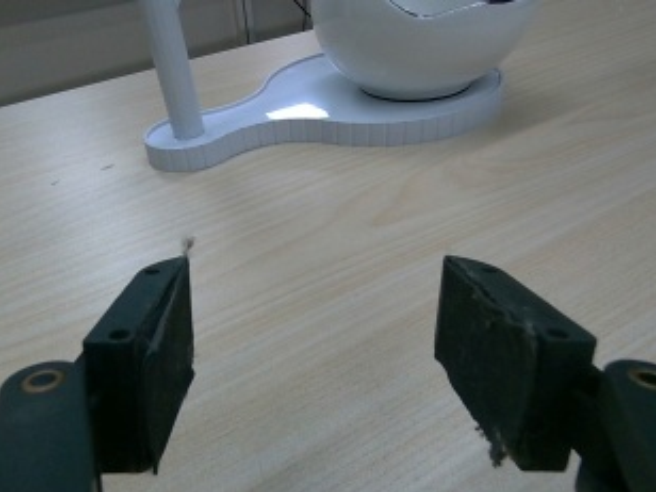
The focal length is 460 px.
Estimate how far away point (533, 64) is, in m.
0.39
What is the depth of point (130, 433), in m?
0.07
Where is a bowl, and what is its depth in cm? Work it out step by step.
Location: (412, 47)
Edges: (324, 50), (510, 50)
Span in the image = 510 - 324 = 186 px
Physical span: about 10.6 cm
Distance = focal length * physical span / span in the image = 460 * 10.6 / 186 = 26.2 cm
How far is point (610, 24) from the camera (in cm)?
47.5
